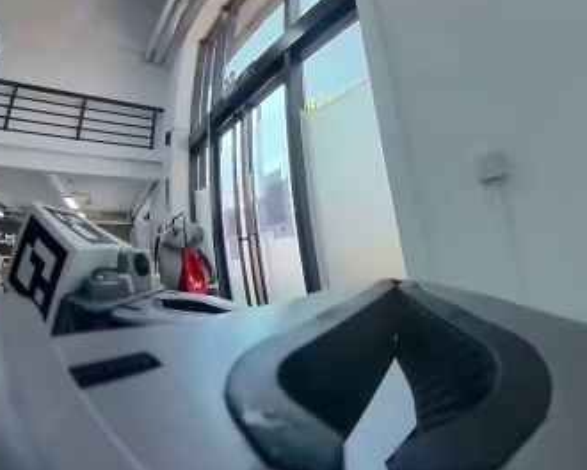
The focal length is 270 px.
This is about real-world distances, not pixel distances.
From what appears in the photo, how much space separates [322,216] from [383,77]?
1.02 meters

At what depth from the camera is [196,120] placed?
3.92 meters

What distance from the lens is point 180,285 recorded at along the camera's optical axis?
2.87 metres

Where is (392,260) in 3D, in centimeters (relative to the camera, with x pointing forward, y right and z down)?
(134.1, 48.6, 14.8)

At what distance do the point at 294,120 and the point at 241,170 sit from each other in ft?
2.94

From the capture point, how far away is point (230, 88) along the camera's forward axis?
265.9cm

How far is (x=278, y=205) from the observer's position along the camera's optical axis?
2162 millimetres

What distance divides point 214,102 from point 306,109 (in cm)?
198.3

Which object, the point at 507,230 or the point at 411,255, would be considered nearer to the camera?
the point at 507,230

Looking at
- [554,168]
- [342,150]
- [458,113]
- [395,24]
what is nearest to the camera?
[554,168]

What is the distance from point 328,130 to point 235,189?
4.272 feet

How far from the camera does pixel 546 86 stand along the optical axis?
42.8 cm

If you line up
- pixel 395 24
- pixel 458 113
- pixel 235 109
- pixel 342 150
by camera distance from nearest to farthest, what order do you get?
pixel 458 113
pixel 395 24
pixel 342 150
pixel 235 109

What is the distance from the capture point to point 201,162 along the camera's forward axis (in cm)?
376.5

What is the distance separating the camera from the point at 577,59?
0.34 meters

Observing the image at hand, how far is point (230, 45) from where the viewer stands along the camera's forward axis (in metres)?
3.17

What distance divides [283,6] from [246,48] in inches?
30.03

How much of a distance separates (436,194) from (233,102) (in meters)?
2.44

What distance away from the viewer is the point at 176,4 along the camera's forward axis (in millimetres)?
3416

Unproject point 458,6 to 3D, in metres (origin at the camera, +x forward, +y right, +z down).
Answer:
(0.577, 0.510, -0.777)

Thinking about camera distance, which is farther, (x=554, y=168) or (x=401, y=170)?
(x=401, y=170)

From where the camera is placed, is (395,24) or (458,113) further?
(395,24)

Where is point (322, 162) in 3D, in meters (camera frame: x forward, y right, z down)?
(1.712, 0.173, -0.456)
